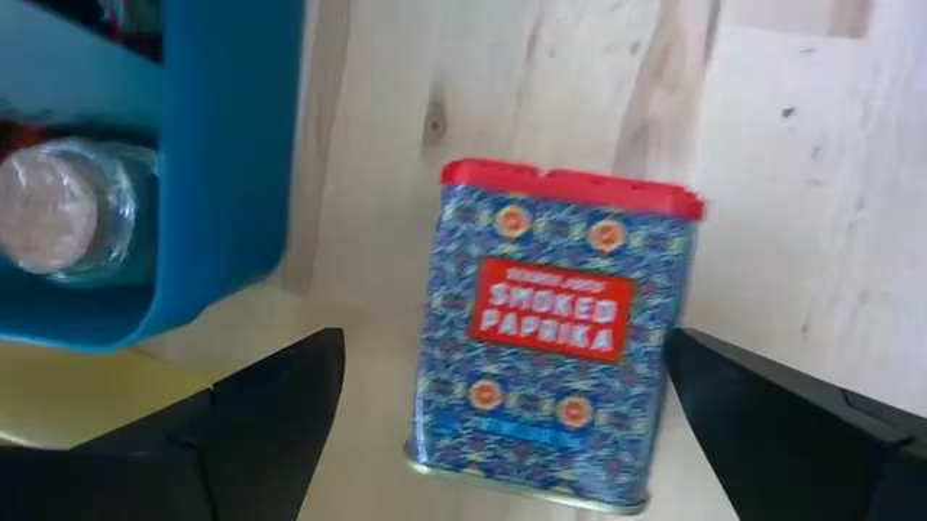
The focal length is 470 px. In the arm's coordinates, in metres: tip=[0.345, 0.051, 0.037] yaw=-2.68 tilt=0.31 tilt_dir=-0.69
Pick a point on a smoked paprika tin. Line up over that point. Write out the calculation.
Smoked paprika tin: at (565, 243)
Where the gripper would land: (511, 343)
Error right in the image ~ 0.012 m
Error up in the image ~ 0.024 m
Image right, in the arm's axes = (cos(yaw), sin(yaw)) = (cos(-2.68), sin(-2.68)) = (-0.895, -0.445)
Image up, in the arm's axes = (-sin(yaw), cos(yaw)) = (0.445, -0.895)
Move = error right * image right + error up * image up = 0.012 * (-0.895, -0.445) + 0.024 * (0.445, -0.895) = (0.000, -0.027) m
New position = tip + move = (0.345, 0.051) + (0.000, -0.027) = (0.345, 0.024) m
Distance to move = sqrt(0.000**2 + (-0.027)**2) = 0.027 m
Lined up to begin with (within 0.02 m)? 0.027 >= 0.02, so no
